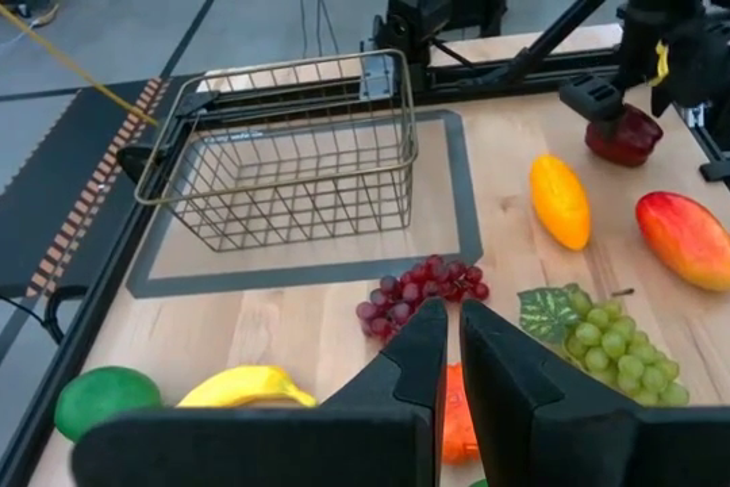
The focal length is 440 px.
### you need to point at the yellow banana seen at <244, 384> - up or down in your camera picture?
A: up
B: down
B

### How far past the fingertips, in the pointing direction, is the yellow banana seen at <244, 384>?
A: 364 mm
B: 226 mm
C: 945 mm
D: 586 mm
B

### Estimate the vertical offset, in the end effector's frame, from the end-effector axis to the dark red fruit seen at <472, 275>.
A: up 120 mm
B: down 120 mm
B

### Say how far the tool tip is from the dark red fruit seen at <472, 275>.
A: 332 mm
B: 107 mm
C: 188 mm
A

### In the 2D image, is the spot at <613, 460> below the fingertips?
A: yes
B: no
A

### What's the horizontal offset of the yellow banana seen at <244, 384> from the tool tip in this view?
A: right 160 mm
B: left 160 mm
B

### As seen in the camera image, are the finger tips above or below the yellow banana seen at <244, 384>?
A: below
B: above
B

